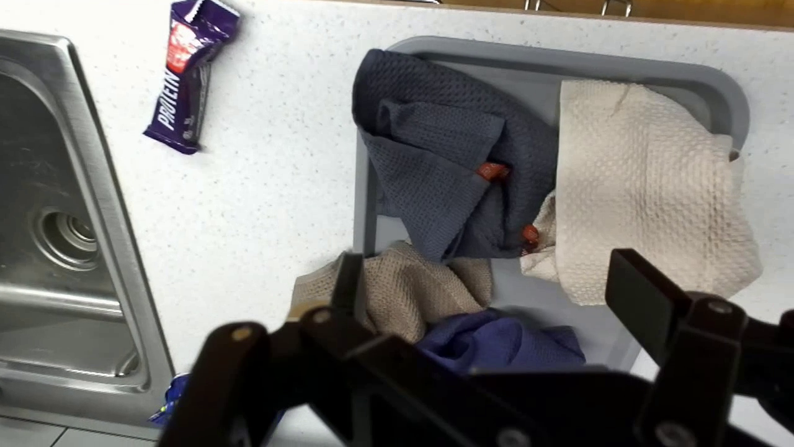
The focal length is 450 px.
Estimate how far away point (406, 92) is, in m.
0.358
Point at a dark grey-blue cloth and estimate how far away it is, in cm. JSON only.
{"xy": [442, 125], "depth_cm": 35.3}
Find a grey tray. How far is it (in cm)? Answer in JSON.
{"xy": [525, 70], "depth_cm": 35.5}
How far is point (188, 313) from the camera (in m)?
0.547
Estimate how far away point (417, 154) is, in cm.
36.5
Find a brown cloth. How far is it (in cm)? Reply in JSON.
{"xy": [423, 290], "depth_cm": 45.3}
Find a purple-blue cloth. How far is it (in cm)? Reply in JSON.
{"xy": [481, 340], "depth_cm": 46.3}
